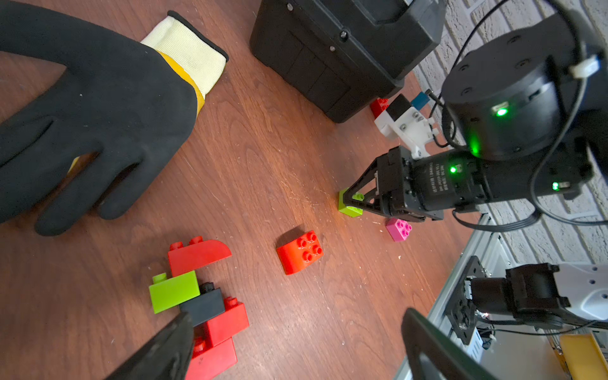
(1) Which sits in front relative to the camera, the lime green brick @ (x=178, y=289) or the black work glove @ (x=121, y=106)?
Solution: The lime green brick.
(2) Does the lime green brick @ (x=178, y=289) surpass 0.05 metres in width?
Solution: No.
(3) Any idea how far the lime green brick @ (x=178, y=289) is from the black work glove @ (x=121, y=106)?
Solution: Approximately 16.3 centimetres.
